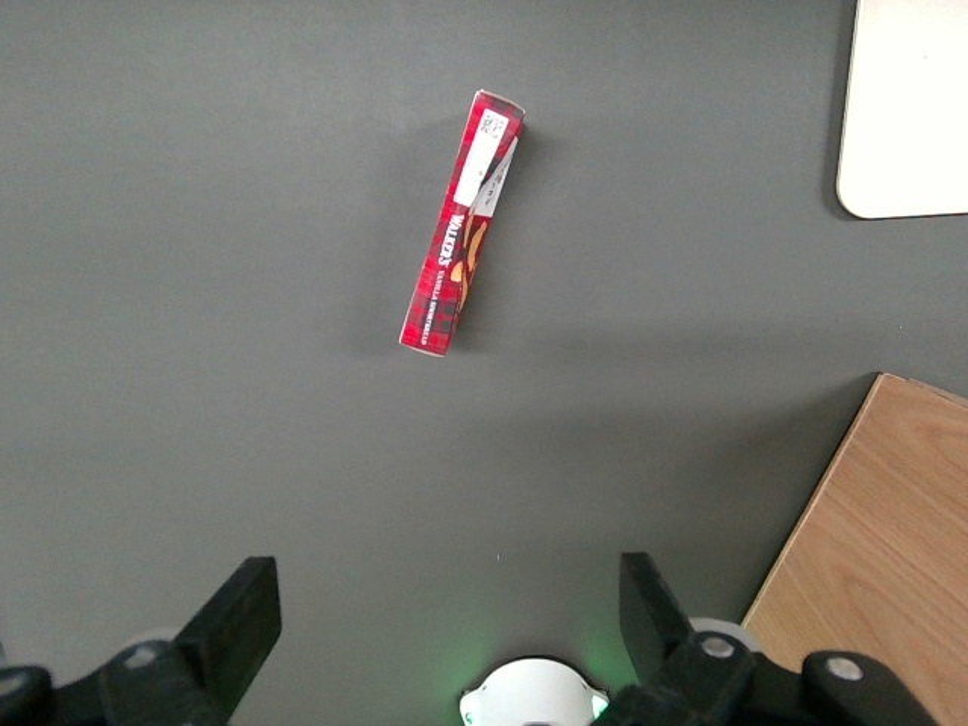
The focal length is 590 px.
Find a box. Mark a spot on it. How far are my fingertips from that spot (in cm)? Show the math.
Where the fingertips would meet: pixel (444, 558), depth ≈ 16.3 cm
Box: pixel (495, 121), depth ≈ 45.0 cm
Forward = object depth - fingertip depth = 45.0 - 16.3 = 28.7 cm
Right of the fingertips ≈ 1.8 cm
Down from the fingertips ≈ -24.4 cm
Distance = sqrt(forward^2 + right^2 + down^2) = sqrt(28.7^2 + 1.8^2 + (-24.4)^2) = 37.7 cm
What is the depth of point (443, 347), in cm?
53.4
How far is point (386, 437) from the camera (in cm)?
64.3
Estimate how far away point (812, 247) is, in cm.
56.8
